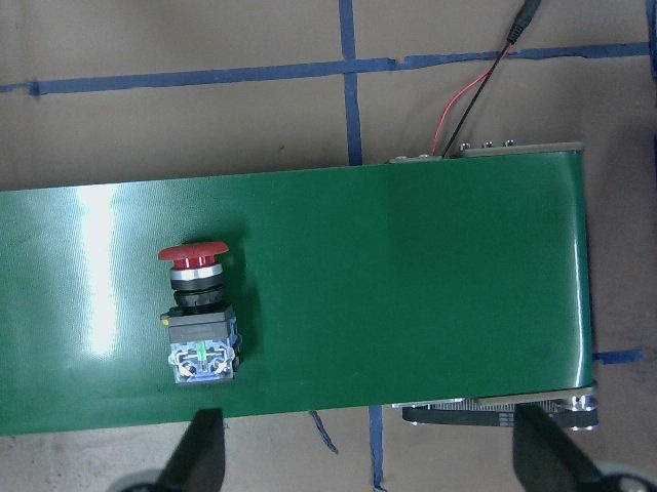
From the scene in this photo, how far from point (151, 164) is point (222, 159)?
0.052m

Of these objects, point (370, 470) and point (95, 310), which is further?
point (370, 470)

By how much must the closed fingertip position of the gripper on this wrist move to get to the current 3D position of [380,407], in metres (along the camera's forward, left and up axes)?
(0.207, -0.026, -0.067)

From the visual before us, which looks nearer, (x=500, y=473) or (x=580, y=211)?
(x=580, y=211)

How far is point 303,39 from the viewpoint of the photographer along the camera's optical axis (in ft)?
1.154

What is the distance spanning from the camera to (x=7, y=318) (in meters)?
0.287

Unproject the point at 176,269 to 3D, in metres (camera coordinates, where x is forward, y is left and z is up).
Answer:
(0.275, 0.089, -0.013)

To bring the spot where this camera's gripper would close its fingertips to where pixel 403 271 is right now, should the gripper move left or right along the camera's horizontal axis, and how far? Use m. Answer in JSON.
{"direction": "right", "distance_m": 0.033}

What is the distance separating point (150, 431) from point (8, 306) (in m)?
0.141

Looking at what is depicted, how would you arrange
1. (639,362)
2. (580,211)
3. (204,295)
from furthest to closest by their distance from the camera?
1. (639,362)
2. (580,211)
3. (204,295)

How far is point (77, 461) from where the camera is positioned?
0.361 meters

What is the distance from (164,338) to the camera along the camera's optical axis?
0.290m

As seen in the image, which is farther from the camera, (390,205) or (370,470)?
(370,470)

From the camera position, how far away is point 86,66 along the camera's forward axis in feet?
1.138

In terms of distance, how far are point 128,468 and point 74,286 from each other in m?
0.164

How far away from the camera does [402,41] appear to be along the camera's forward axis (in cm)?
35.4

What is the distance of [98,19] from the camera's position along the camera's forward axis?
346mm

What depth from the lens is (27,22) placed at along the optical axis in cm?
34.4

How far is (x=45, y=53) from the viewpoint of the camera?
1.133 feet

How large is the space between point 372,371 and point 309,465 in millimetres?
125

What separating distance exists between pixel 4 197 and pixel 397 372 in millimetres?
260

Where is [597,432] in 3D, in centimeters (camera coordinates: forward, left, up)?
(37.4, -21.0, -14.7)

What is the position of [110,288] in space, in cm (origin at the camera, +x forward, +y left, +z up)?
(28.8, 13.3, -2.6)

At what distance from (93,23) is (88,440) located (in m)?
0.311

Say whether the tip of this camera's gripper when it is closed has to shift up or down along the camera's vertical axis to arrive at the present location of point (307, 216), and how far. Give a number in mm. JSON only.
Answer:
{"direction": "up", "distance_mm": 75}

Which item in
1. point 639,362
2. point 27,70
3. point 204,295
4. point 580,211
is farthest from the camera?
point 639,362

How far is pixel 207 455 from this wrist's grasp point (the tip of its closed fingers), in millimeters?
55
